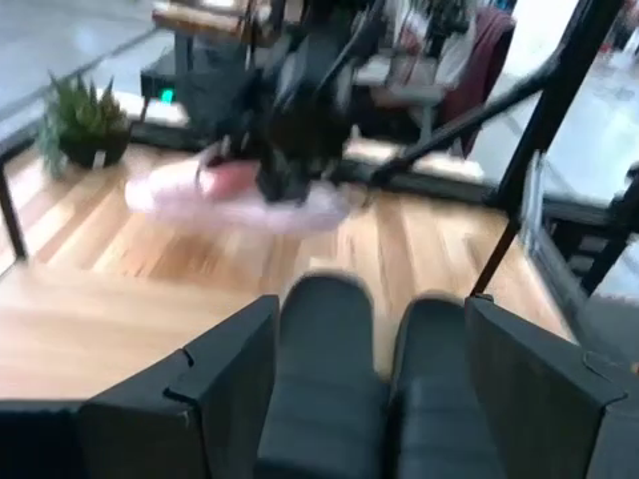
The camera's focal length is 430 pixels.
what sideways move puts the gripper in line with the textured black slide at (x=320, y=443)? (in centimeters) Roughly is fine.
2 centimeters left
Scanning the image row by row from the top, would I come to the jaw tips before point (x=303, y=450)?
yes
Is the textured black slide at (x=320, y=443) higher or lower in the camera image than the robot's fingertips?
lower
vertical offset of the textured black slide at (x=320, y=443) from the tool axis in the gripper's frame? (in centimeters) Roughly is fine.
13 centimeters down
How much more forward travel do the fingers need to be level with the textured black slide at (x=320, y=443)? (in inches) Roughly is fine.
approx. 4 inches
